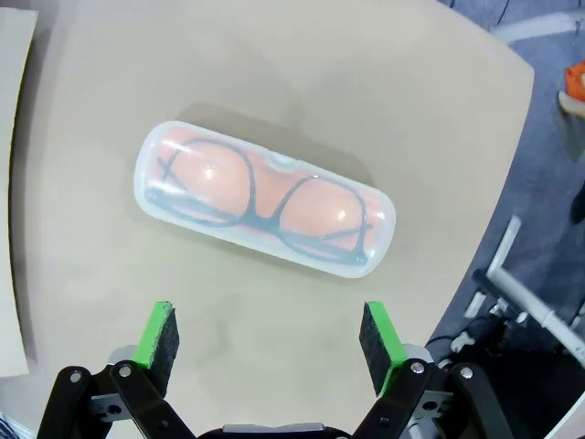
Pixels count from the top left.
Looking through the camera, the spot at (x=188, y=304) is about 24 cm away.
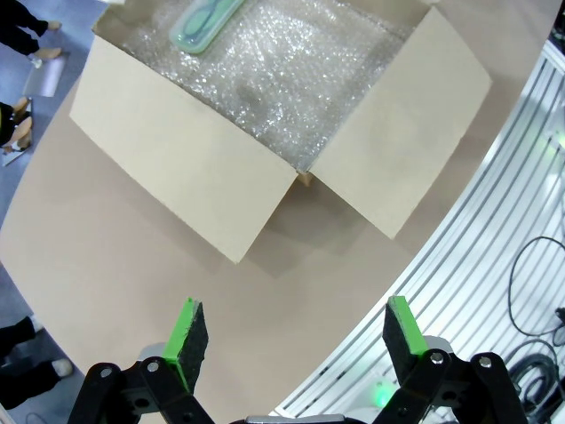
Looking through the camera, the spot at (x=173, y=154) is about 34 cm away.
